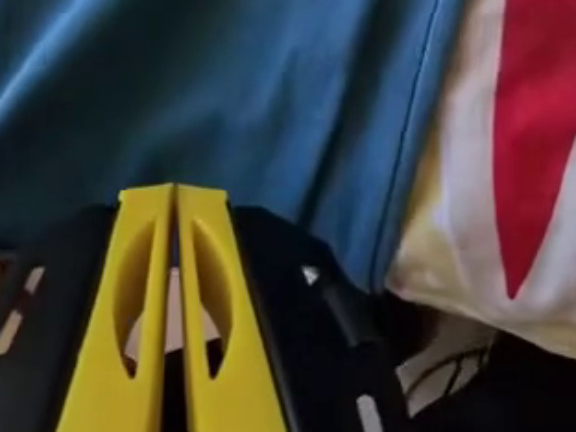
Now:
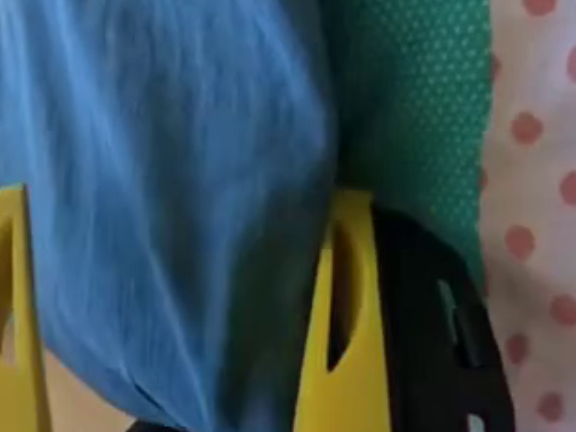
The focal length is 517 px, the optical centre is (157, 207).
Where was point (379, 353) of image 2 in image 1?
moved
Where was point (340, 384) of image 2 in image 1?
moved
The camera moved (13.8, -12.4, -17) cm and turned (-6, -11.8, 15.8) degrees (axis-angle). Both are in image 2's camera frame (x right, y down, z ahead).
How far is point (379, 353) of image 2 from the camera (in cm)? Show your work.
Match in image 1: it moved, so can't triangulate
Depth ~ 7.8 cm
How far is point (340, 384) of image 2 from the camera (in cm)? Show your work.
Match in image 1: it moved, so can't triangulate
Depth ~ 7.4 cm
